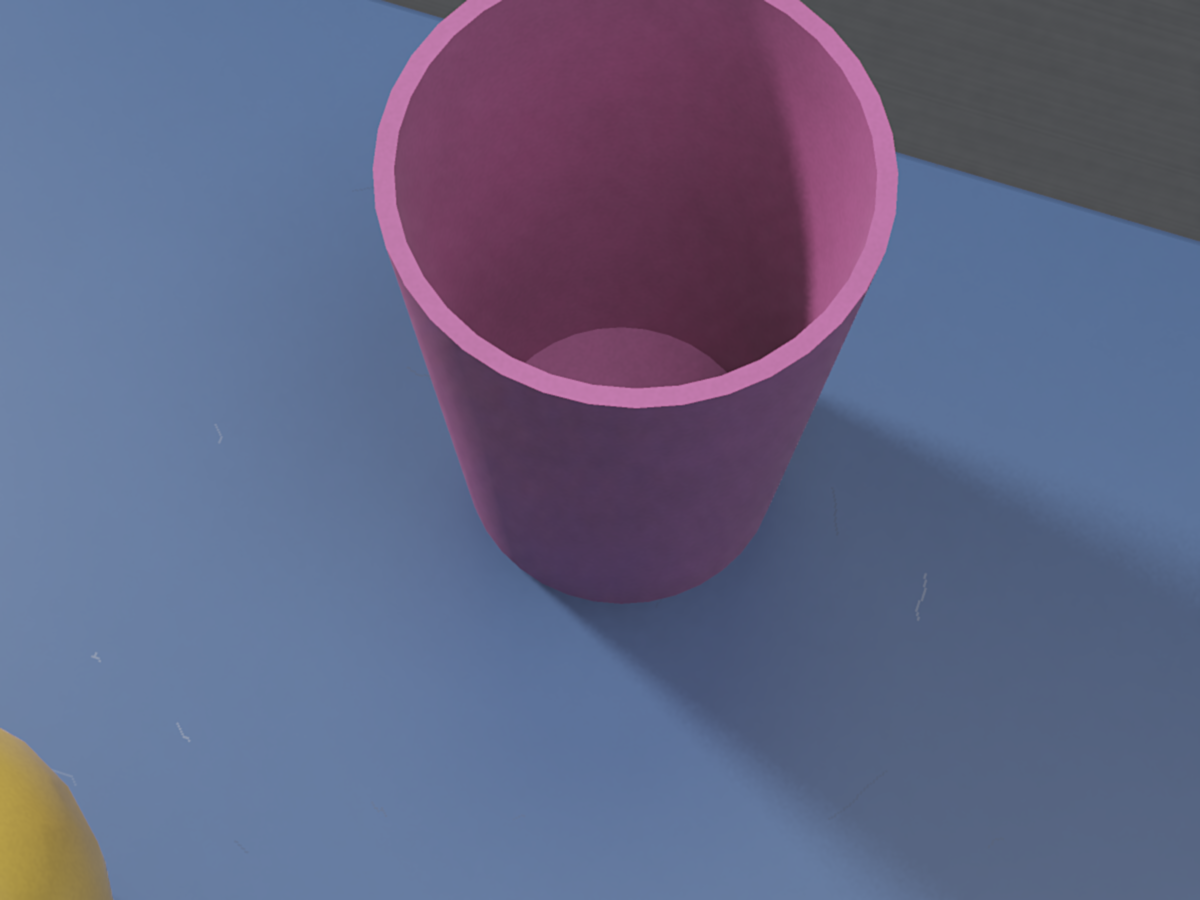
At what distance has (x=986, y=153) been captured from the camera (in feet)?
3.036

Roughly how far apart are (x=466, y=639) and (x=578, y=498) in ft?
0.193

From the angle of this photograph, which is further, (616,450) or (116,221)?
(116,221)

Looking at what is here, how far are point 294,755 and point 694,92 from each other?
0.422 feet

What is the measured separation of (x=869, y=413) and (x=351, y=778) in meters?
0.111

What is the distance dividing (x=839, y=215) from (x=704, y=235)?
4.8 centimetres

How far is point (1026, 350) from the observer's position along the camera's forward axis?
0.591 metres

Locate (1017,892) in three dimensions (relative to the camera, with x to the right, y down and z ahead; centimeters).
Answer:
(6.8, 7.2, 55.0)

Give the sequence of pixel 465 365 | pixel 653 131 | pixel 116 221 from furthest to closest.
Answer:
pixel 116 221 > pixel 653 131 > pixel 465 365

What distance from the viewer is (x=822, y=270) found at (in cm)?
52.6

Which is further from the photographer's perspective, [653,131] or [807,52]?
[653,131]

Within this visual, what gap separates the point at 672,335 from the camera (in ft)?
1.923

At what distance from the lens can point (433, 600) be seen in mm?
570

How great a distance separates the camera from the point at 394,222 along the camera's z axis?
1.590 ft

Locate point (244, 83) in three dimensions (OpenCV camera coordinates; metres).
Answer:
(-0.064, -0.066, 0.611)

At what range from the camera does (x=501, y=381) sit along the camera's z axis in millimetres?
478

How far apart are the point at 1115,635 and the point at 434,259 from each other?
13.6 centimetres

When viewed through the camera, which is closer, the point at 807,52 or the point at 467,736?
the point at 807,52

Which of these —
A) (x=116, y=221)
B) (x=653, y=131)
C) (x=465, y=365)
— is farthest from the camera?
(x=116, y=221)

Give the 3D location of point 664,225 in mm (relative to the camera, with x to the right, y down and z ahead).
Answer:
(11, -37, 559)

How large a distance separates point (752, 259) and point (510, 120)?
2.03 inches

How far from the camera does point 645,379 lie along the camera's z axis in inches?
22.95

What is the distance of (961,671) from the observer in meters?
0.566
